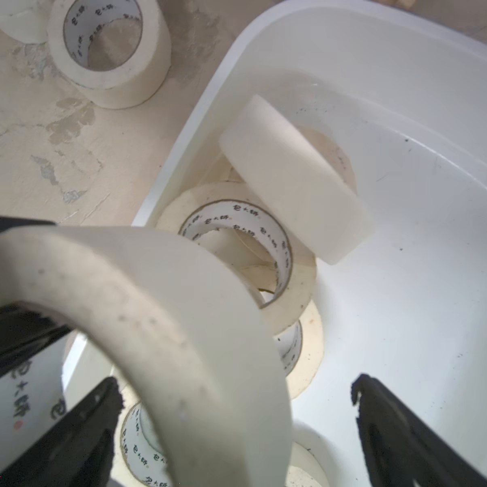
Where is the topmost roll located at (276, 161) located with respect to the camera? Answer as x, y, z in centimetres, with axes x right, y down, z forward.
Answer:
2.0, -4.1, 15.2
